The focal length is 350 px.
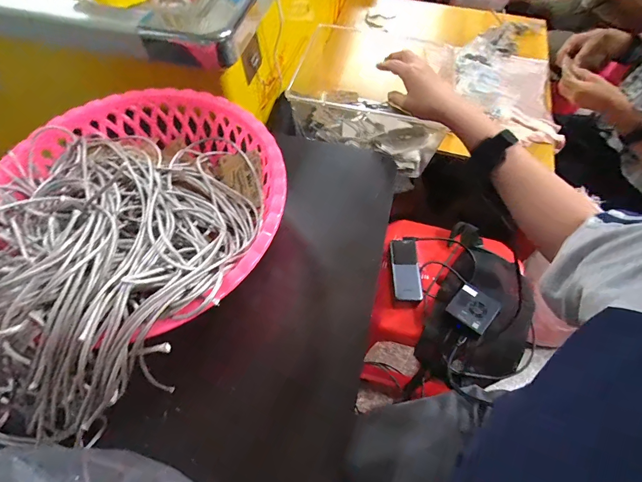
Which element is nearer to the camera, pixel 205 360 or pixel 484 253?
pixel 205 360

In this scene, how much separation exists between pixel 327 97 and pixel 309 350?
0.65 m

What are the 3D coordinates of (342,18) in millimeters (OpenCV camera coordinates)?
(69, -708, 1108)

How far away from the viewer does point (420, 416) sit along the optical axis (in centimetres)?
47.1

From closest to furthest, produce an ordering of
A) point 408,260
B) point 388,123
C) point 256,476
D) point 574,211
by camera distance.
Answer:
point 256,476 < point 574,211 < point 408,260 < point 388,123

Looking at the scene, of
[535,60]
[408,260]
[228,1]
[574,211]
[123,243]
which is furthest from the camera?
[535,60]

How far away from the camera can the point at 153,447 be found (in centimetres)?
33.7

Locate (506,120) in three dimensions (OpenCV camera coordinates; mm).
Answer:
(459, -296, 858)

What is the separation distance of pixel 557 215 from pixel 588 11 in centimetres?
125.0

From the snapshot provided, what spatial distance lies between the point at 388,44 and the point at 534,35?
0.44 m

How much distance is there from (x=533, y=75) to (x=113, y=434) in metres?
1.20

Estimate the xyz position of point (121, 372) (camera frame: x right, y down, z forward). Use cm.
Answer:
(-15.6, 10.3, 27.3)

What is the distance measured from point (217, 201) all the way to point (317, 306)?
17.0 cm

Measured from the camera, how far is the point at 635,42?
938 mm

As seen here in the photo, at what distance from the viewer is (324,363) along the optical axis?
415mm

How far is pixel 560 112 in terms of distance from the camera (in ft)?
3.58

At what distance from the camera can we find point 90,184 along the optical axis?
33.7 centimetres

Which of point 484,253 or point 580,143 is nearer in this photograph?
point 484,253

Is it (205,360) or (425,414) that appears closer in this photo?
(205,360)

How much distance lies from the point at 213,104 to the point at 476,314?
550mm

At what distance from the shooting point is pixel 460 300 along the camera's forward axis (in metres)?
0.65

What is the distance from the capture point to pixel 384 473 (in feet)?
1.33

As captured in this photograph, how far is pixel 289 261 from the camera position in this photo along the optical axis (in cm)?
42.1
